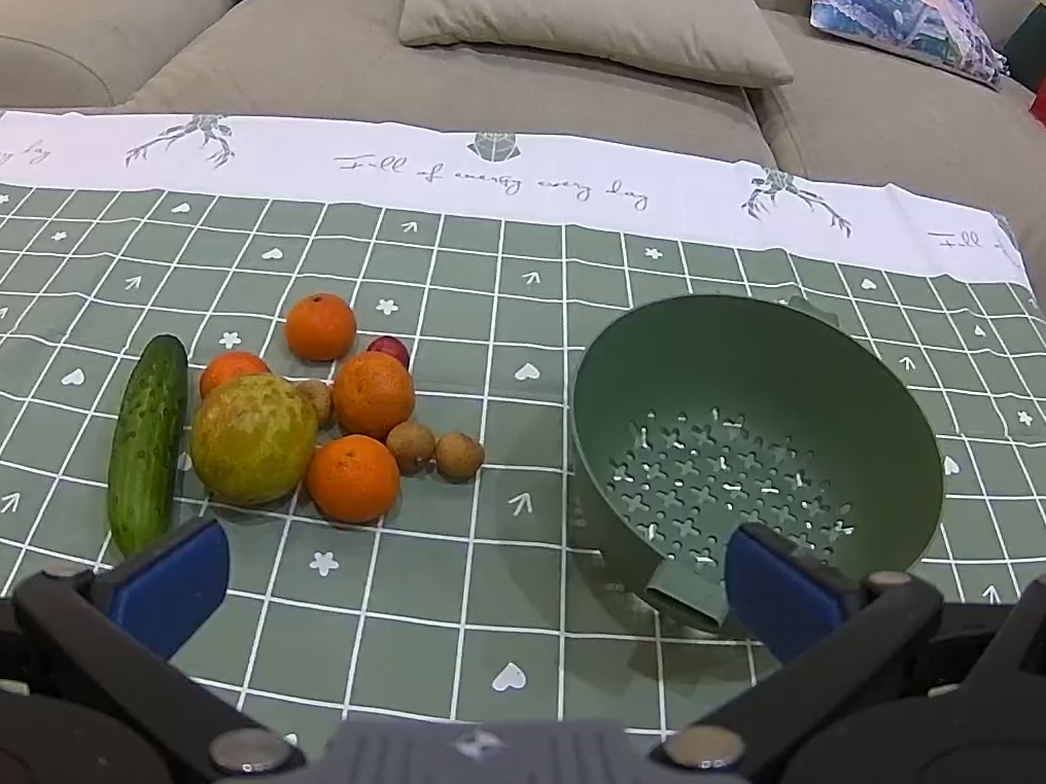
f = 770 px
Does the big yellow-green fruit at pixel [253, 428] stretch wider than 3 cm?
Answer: Yes.
